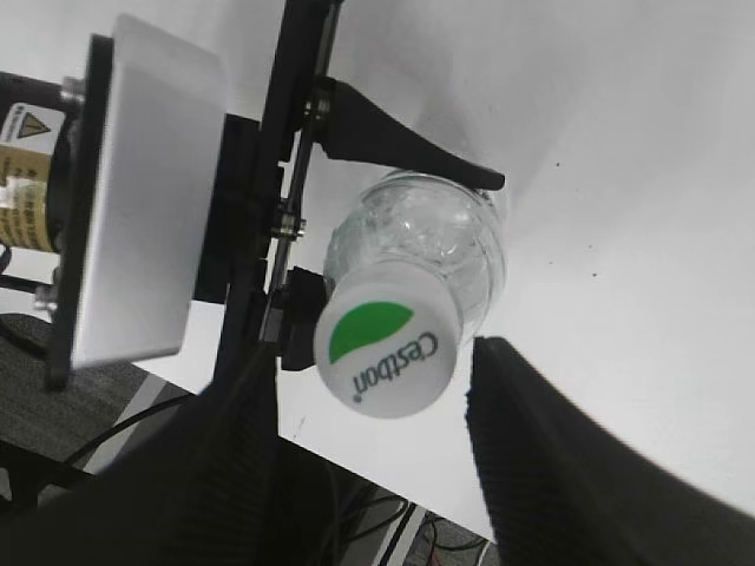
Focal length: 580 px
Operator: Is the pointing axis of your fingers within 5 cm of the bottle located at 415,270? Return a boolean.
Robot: True
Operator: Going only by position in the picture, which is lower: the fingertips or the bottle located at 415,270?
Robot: The fingertips
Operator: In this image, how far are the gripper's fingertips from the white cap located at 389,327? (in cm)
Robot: Approx. 1.2 cm
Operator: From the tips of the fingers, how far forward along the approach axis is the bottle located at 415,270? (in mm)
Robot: Approx. 15 mm
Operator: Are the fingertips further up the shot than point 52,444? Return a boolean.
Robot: True
